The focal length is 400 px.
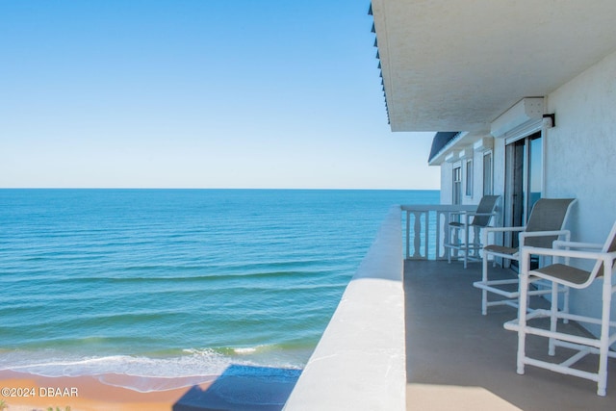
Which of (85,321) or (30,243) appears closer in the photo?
(85,321)

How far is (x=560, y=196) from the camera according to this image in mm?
3986

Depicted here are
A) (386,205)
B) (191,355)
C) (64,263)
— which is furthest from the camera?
(386,205)

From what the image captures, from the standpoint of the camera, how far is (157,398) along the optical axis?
6773 mm

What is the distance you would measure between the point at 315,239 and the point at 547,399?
82.4 ft

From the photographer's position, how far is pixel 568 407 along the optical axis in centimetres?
213

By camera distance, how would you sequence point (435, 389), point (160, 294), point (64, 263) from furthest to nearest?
point (64, 263)
point (160, 294)
point (435, 389)

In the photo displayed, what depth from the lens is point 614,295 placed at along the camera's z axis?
299 centimetres

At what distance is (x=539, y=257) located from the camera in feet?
15.1

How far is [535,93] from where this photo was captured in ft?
14.0

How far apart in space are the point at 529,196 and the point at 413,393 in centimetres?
395

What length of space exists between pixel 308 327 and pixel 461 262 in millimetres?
5174

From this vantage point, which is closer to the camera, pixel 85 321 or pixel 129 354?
pixel 129 354

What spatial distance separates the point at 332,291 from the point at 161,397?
783cm

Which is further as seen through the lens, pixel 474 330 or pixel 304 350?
pixel 304 350

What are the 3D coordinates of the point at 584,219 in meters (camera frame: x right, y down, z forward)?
(2.34, 0.12, 3.43)

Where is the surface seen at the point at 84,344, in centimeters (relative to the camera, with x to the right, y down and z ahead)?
(-551, 341, 995)

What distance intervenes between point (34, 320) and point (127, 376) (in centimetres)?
567

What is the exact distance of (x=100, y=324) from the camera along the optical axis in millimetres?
11250

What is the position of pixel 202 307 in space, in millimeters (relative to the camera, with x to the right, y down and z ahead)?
(-3222, 3119, 12367)

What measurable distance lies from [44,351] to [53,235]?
22821 millimetres

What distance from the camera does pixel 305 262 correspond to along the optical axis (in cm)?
1903

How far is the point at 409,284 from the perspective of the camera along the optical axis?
16.5ft
